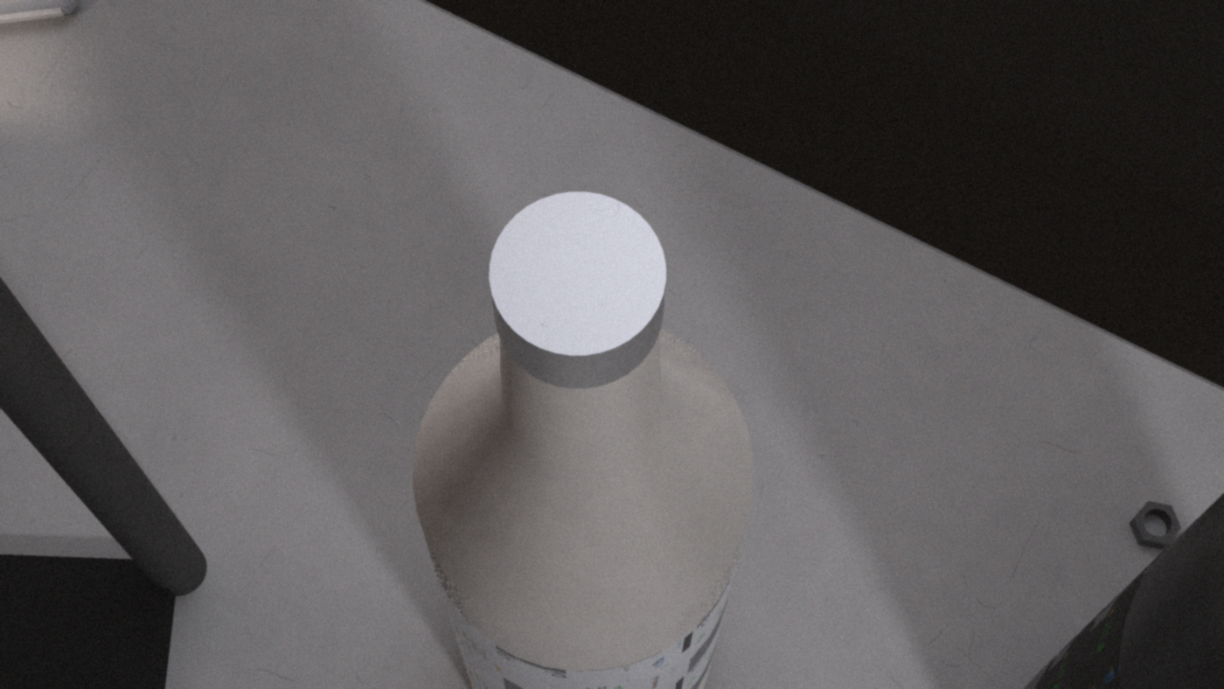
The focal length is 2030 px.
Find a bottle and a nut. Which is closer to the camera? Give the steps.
Bottle: at (583, 468), depth: about 39.5 cm
Nut: at (1164, 515), depth: about 63.6 cm
Depths: 39.5 < 63.6
Closer: bottle
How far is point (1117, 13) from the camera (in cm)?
95.2
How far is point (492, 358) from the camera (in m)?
0.42
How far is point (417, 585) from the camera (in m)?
0.63
